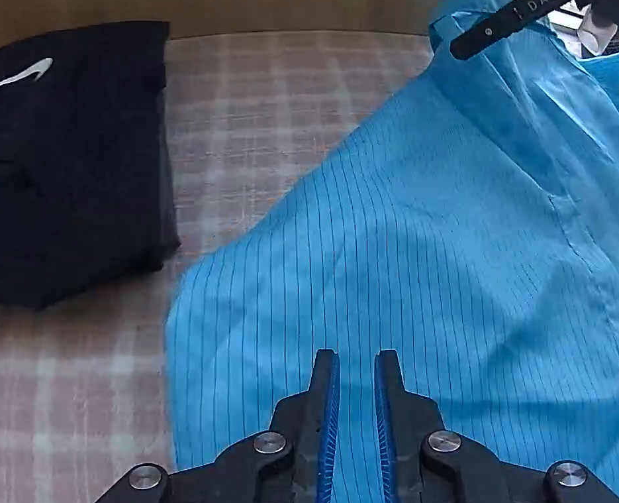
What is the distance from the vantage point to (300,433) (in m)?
0.082

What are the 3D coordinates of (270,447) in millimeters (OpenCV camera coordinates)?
(-9, 39, 74)

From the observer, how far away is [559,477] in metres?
0.056

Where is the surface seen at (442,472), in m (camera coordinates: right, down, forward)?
(0.024, 0.042, 0.065)

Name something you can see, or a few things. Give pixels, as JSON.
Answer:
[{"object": "light blue pinstriped garment", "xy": [496, 270]}]

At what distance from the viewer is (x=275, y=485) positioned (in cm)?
6.7

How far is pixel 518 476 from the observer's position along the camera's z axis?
62 millimetres

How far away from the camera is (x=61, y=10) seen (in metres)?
0.294

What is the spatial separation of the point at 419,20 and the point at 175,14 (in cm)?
23.8

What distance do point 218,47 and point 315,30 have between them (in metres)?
0.096

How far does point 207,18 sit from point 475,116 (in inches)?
10.28

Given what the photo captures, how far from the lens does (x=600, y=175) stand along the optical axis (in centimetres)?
22.5

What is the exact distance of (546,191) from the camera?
226mm

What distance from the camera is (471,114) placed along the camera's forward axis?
24.7cm

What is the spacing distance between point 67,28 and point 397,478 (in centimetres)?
44.4
